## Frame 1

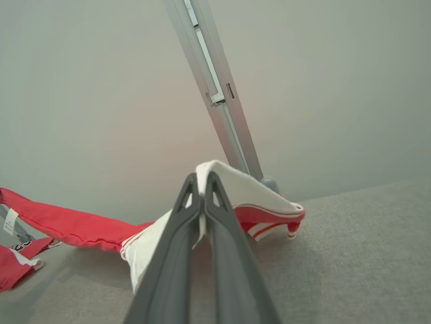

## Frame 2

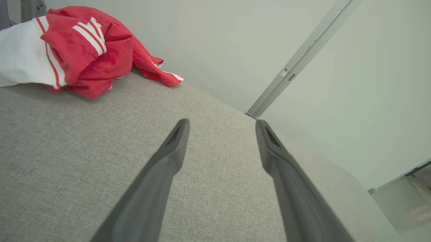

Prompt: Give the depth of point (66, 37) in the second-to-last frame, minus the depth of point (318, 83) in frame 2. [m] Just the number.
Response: -0.229

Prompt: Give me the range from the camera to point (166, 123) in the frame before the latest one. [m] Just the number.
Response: 0.558

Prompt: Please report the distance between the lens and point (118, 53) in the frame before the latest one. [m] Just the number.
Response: 0.488

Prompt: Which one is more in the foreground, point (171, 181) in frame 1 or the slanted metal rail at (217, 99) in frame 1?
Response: slanted metal rail at (217, 99) in frame 1

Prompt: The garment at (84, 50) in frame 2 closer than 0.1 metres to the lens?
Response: no

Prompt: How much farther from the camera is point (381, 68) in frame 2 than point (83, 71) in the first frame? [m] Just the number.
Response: 0.131

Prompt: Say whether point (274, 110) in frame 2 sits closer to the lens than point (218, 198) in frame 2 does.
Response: no

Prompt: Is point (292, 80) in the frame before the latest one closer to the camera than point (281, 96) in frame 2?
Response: yes

